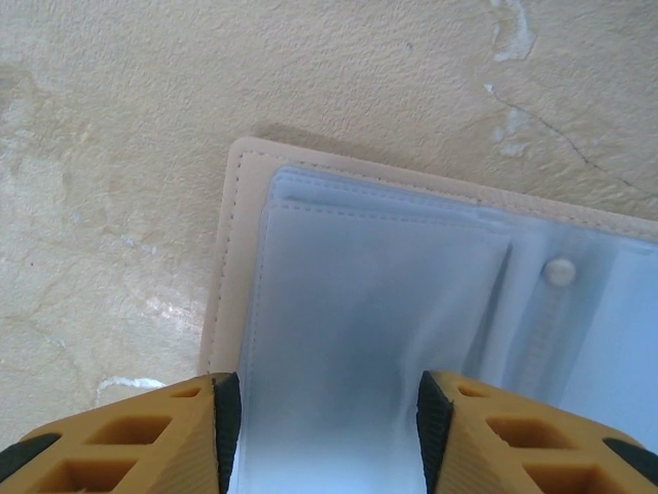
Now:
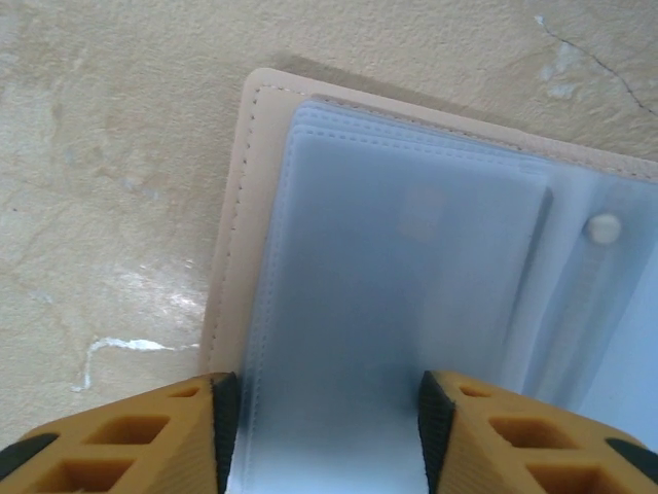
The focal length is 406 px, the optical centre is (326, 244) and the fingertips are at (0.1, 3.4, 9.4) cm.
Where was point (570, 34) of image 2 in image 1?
[517, 100]
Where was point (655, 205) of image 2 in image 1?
[606, 249]
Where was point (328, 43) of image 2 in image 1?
[301, 113]
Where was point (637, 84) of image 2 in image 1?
[582, 143]
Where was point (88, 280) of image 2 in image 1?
[97, 325]
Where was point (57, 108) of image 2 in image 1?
[66, 175]
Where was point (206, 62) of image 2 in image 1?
[194, 132]
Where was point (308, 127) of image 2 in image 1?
[284, 189]
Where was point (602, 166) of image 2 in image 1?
[556, 215]
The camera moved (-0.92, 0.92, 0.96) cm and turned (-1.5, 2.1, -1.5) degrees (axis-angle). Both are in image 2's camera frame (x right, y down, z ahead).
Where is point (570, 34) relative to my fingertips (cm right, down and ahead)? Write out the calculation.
Match in image 1: (517, 100)
Lens distortion: small
Corrected for the turn = (517, 100) rotated by (1.5, -2.1, 1.5) degrees = (505, 95)
Disparity in x = 505 - 570 = -65 px
Pixels from centre = 505 - 326 = 179 px
Depth = (focal length * move right - pixels from centre * move ahead) / disparity = (406 * (-0.92) - 179 * 0.96) / (-65) = (-373.52 - 171.84) / (-65) = -545.36 / (-65) = 8.4 cm
Right of the camera = (x - centre x) * depth / focal length = (570 - 326) * 8.4 / 406 = 5.0 cm
Down from the camera = (y - centre y) * depth / focal length = (34 - 244) * 8.4 / 406 = -4.3 cm
Offset = (right, down, depth) - fingertips = (5.0, -4.3, 8.4) - (0.1, 3.4, 9.4) = (4.9, -7.7, -1.0) cm
Between the fingers? no
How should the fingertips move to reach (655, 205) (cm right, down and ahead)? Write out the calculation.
Match in image 1: (606, 249)
Lens distortion: small
Corrected for the turn = (606, 249) rotated by (1.5, -2.1, 1.5) degrees = (584, 245)
Disparity in x = 584 - 655 = -71 px
Pixels from centre = 584 - 326 = 258 px
Depth = (focal length * move right - pixels from centre * move ahead) / disparity = (406 * (-0.92) - 258 * 0.96) / (-71) = (-373.52 - 247.68) / (-71) = -621.2 / (-71) = 8.7 cm
Right of the camera = (x - centre x) * depth / focal length = (655 - 326) * 8.7 / 406 = 7.0 cm
Down from the camera = (y - centre y) * depth / focal length = (205 - 244) * 8.7 / 406 = -0.8 cm
Offset = (right, down, depth) - fingertips = (7.0, -0.8, 8.7) - (0.1, 3.4, 9.4) = (6.9, -4.2, -0.7) cm
Between the fingers? no
